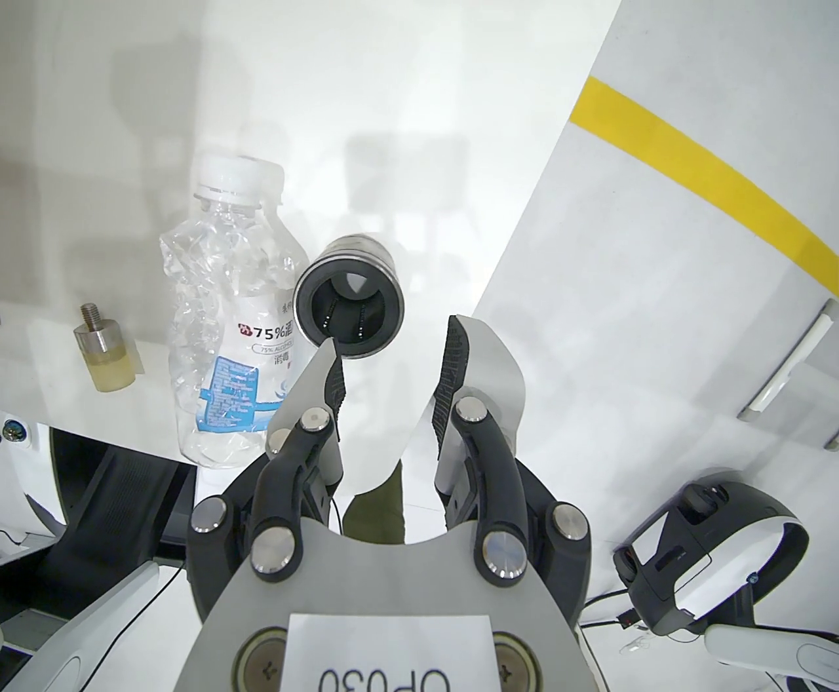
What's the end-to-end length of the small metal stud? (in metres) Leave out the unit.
0.061
